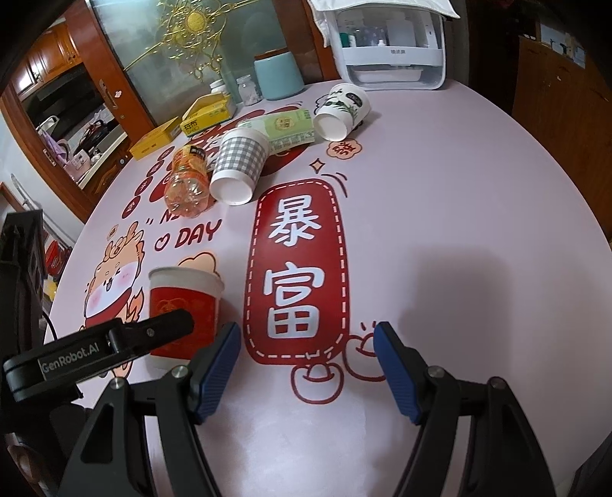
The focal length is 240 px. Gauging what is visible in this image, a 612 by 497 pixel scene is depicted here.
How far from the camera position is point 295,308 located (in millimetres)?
193

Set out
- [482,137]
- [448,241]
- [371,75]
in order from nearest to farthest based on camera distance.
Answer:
[448,241]
[482,137]
[371,75]

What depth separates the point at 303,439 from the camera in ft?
0.445

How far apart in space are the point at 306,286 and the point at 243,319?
0.205ft

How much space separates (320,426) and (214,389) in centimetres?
10.2

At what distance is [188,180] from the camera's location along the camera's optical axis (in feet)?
0.822

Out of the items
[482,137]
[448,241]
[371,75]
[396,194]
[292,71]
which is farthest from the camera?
[292,71]

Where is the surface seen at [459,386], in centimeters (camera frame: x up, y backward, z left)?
(-4.5, -6.4, -5.6)

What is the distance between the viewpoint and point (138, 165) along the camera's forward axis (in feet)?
1.738

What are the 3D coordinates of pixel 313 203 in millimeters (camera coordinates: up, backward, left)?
(65, -251, -8)

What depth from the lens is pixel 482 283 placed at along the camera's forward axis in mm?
162

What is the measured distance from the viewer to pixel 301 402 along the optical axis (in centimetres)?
15.1

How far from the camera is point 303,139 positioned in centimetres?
29.8

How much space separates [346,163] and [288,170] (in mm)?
77

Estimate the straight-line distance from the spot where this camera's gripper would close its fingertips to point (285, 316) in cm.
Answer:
6.5

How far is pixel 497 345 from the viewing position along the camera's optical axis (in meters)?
0.133

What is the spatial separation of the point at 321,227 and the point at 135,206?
1.326ft

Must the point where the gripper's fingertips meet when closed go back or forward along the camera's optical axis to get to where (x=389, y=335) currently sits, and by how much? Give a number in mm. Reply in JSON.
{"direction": "back", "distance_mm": 27}

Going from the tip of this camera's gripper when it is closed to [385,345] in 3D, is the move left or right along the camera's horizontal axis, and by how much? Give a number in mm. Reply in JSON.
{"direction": "right", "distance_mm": 36}

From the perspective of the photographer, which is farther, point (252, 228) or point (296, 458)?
point (252, 228)

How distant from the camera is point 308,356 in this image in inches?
6.66

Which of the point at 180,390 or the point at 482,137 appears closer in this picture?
the point at 180,390

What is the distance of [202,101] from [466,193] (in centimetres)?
60.0

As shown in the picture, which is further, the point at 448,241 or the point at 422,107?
the point at 422,107

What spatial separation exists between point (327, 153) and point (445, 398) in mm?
311

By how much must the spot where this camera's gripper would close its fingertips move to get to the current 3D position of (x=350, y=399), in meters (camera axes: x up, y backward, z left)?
(-0.061, -0.016, -0.030)

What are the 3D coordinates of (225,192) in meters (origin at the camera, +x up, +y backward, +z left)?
(0.086, -0.261, 0.098)
